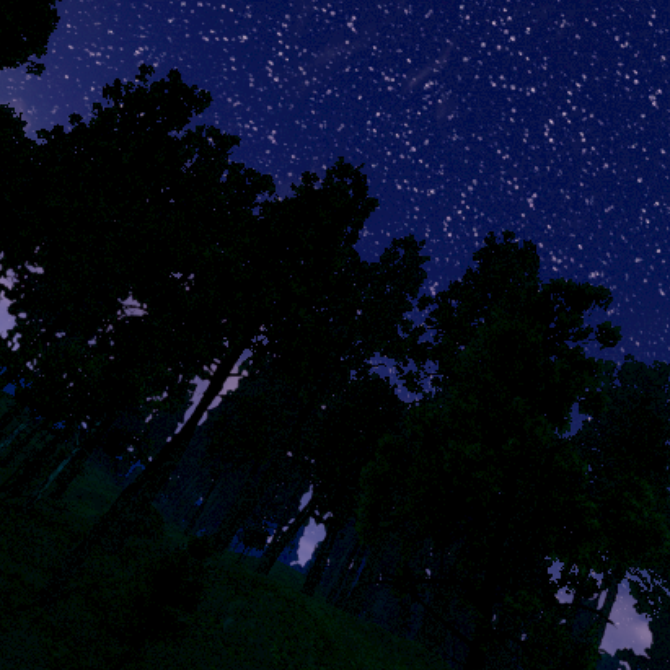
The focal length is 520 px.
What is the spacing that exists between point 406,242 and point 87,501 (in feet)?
162

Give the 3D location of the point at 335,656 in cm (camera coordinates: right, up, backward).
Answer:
(-3, -1936, -3284)

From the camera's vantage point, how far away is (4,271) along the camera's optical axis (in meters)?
57.4

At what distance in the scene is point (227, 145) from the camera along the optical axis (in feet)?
166

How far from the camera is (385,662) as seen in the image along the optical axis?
36.4 meters

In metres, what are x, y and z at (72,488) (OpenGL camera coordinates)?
(-33.88, -19.51, -67.42)

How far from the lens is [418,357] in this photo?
51.5m

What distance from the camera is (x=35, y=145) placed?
31.7 meters

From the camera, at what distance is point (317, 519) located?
5576 cm

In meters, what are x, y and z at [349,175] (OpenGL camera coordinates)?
(1.35, 14.87, -47.32)

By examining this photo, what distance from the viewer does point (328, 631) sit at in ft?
112

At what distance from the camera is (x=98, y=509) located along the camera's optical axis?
60.5 m

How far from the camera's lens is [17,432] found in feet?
117
